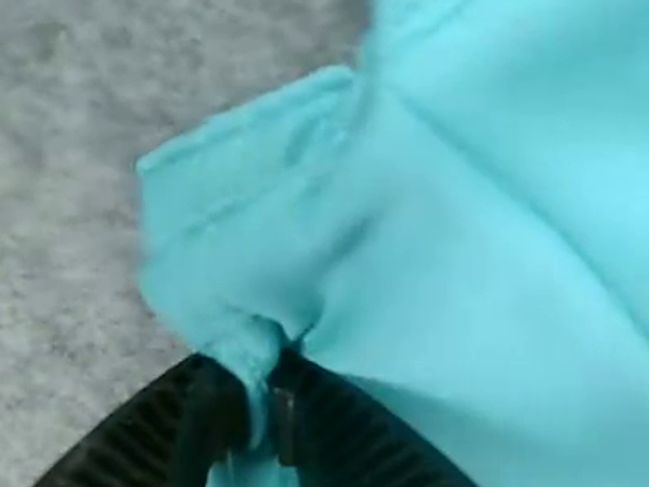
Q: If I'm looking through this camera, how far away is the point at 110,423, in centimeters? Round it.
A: 10 cm.
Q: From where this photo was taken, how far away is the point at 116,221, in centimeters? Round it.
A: 11 cm.
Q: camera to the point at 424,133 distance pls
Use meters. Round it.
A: 0.10 m.
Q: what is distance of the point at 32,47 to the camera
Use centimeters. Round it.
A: 10 cm.
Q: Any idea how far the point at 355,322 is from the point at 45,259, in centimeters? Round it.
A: 5 cm.
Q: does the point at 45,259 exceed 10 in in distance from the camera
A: Nope.
